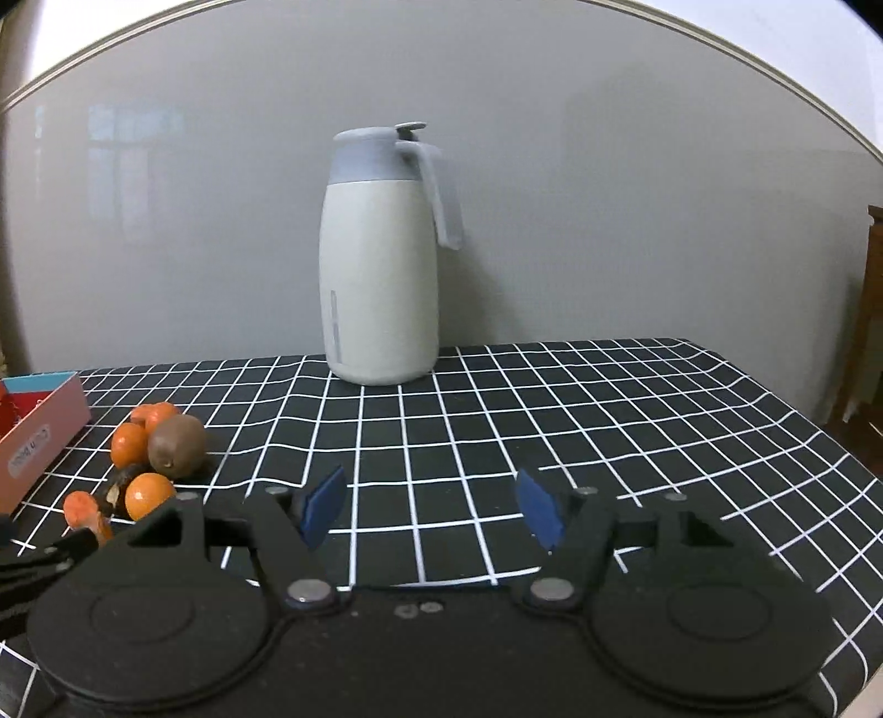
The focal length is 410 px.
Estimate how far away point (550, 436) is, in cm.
34.3
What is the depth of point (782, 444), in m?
0.294
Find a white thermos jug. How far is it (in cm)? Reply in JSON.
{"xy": [391, 198], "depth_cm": 37.0}
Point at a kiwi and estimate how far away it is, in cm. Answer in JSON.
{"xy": [176, 447], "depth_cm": 26.6}
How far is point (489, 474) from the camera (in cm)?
30.0
